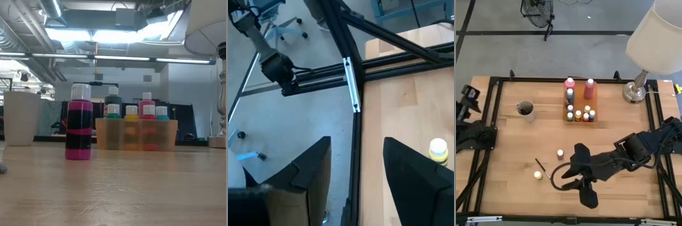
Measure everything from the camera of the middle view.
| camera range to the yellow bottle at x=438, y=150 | 0.360 metres |
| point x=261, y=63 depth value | 0.631 metres |
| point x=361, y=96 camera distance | 0.614 metres |
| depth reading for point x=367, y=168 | 0.493 metres |
